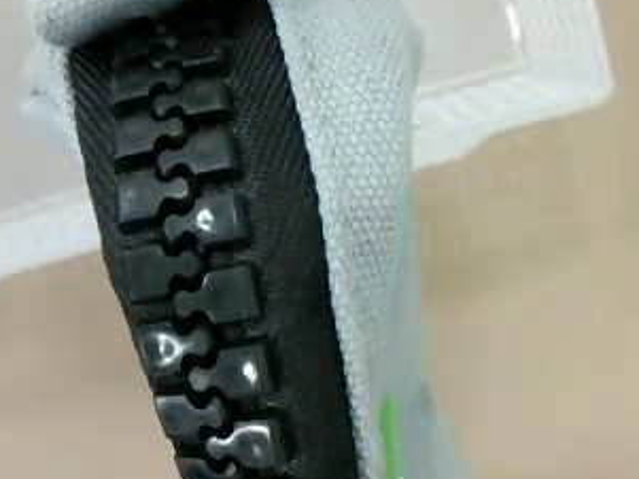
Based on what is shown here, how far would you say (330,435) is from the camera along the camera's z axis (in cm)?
8.0

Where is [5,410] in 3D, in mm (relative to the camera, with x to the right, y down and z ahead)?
(-178, 98, 406)

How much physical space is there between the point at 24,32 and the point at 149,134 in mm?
321

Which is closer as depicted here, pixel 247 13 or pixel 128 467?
pixel 247 13

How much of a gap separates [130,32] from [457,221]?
0.33 meters

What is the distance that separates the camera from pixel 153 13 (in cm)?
7.9

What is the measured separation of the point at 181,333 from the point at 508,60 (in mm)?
331

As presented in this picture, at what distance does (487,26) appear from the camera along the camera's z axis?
36.7 centimetres

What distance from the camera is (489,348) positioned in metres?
0.41

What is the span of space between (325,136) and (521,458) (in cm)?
39.4

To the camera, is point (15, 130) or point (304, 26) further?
point (15, 130)

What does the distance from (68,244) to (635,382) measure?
1.061ft

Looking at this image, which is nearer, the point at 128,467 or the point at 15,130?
the point at 15,130

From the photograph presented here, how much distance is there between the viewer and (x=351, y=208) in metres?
0.09

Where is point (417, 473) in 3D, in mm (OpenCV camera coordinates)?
(18, 44, 139)

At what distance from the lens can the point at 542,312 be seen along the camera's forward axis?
41.0 cm

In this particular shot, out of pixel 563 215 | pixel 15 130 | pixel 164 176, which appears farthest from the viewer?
pixel 563 215

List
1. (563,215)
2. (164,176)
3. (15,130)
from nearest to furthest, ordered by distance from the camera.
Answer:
(164,176)
(15,130)
(563,215)

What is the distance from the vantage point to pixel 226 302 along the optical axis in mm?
72

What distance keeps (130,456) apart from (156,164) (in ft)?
1.24

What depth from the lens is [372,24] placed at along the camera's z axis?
0.318ft

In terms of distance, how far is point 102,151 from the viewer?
7.7 cm

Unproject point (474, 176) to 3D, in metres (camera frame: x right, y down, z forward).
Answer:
(0.079, -0.032, 0.388)
